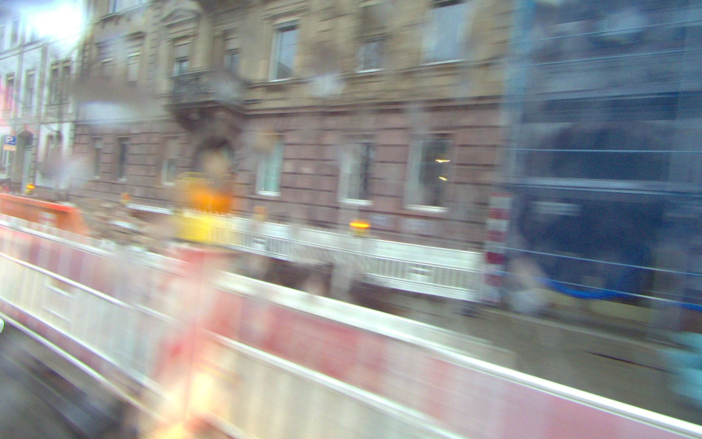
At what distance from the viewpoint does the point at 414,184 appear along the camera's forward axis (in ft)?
32.1

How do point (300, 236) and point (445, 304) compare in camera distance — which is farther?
point (300, 236)

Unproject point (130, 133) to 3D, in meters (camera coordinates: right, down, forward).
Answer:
(-9.64, -3.63, 16.40)

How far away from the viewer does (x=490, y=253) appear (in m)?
7.09

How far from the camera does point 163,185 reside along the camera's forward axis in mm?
15318

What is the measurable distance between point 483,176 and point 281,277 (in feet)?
17.0

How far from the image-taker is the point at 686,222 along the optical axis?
683cm

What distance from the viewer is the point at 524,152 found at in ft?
21.9

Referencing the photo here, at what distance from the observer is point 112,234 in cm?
517

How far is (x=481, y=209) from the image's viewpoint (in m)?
8.57

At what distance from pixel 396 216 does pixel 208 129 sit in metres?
7.75

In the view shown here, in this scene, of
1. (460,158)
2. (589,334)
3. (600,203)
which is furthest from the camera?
(460,158)

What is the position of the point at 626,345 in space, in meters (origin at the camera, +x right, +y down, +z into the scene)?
(4.28, 1.88, 5.71)

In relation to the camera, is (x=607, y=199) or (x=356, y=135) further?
(x=607, y=199)

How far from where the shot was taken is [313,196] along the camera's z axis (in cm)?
1103

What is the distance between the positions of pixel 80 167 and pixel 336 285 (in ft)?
59.9

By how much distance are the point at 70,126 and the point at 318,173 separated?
16.6 metres

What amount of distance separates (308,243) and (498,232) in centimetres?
409

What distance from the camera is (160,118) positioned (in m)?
15.1

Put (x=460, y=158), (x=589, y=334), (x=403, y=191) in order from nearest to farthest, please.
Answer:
(x=589, y=334), (x=460, y=158), (x=403, y=191)

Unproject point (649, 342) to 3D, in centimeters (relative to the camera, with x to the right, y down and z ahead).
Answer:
(481, 191, 592)

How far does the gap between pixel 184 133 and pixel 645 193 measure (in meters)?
14.3
